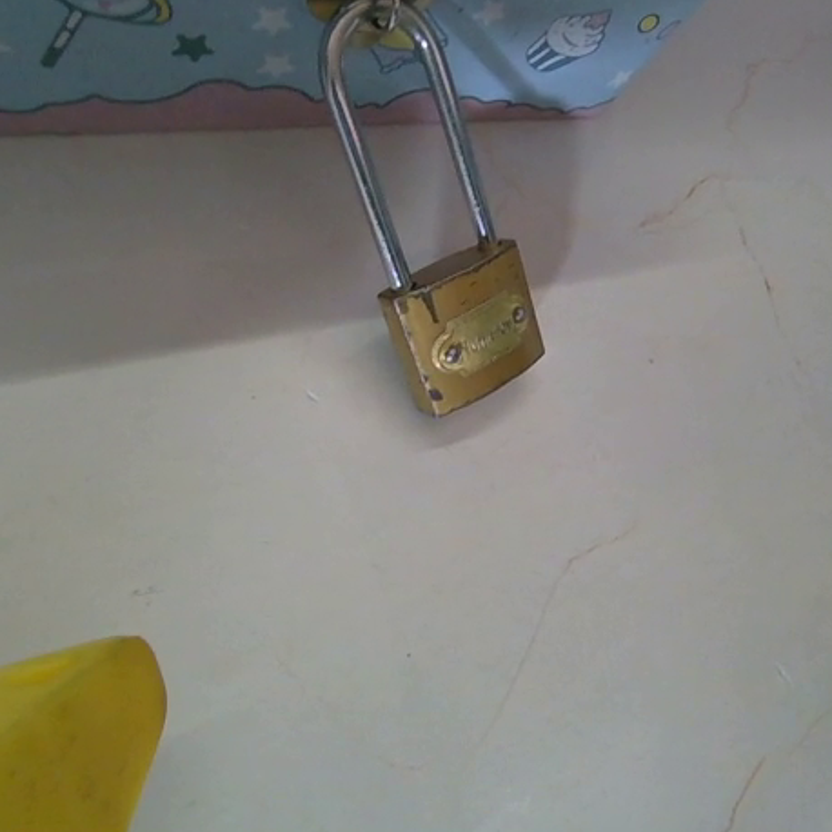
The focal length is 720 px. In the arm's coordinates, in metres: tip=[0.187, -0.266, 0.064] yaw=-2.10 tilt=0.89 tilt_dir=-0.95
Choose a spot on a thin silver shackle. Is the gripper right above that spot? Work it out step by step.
Thin silver shackle: pixel (366, 8)
Where the gripper would land: (405, 660)
Offset right in the picture ≈ -0.026 m
Offset up in the picture ≈ 0.100 m
Picture right, in the arm's axes = (cos(yaw), sin(yaw)) = (cos(-2.10), sin(-2.10)) = (-0.505, -0.863)
Picture up, in the arm's axes = (-sin(yaw), cos(yaw)) = (0.863, -0.505)
Move = offset right × picture right + offset up × picture up = -0.026 × (-0.505, -0.863) + 0.100 × (0.863, -0.505) = (0.099, -0.028) m
New position = tip + move = (0.187, -0.266) + (0.099, -0.028) = (0.286, -0.294) m
Length of the move = √(0.099² + (-0.028)²) = 0.103 m
Lined up (within 0.02 m)? 0.103 ≥ 0.02, so no
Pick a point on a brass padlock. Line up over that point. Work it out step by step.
Brass padlock: pixel (462, 320)
Where the gripper would land: (405, 660)
Offset right in the picture ≈ 0.001 m
Offset up in the picture ≈ 0.061 m
Picture right, in the arm's axes = (cos(yaw), sin(yaw)) = (cos(-2.10), sin(-2.10)) = (-0.505, -0.863)
Picture up, in the arm's axes = (-sin(yaw), cos(yaw)) = (0.863, -0.505)
Move = offset right × picture right + offset up × picture up = 0.001 × (-0.505, -0.863) + 0.061 × (0.863, -0.505) = (0.052, -0.032) m
New position = tip + move = (0.187, -0.266) + (0.052, -0.032) = (0.239, -0.298) m
Length of the move = √(0.052² + (-0.032)²) = 0.061 m
Lined up before the move (within 0.02 m)? 0.061 ≥ 0.02, so no
